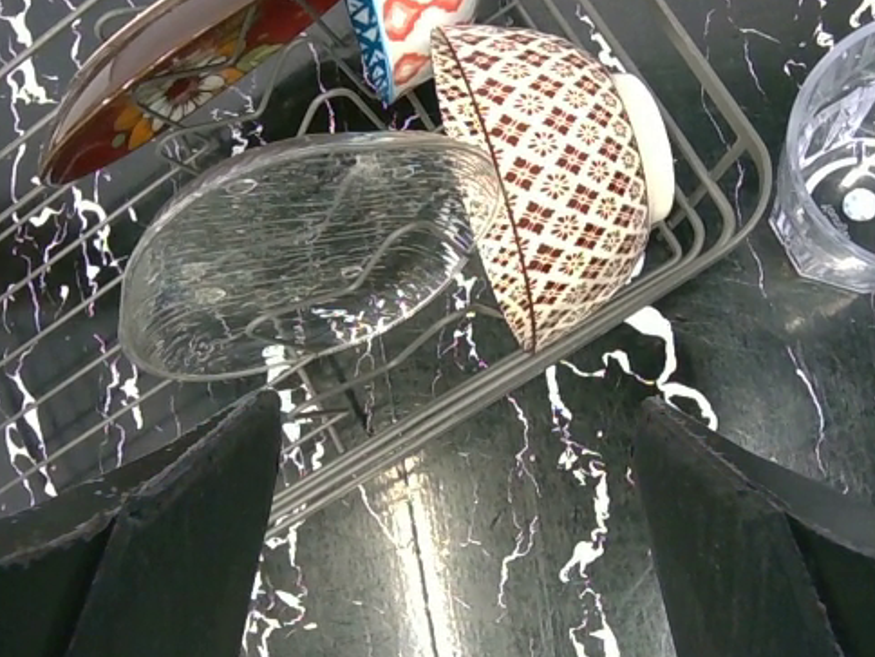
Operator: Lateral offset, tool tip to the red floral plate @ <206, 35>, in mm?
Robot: Taken left-right from the claw, the red floral plate @ <206, 35> is located 81 mm to the left.
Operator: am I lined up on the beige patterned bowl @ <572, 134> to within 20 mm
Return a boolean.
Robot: false
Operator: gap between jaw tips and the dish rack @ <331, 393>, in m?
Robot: Measured at the fingertips, my distance to the dish rack @ <331, 393> is 0.205 m.
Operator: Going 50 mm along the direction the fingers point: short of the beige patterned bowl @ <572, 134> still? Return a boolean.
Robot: true
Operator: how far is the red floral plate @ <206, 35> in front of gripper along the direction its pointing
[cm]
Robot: To be level with the red floral plate @ <206, 35>, the gripper must still advance 14.4 cm.
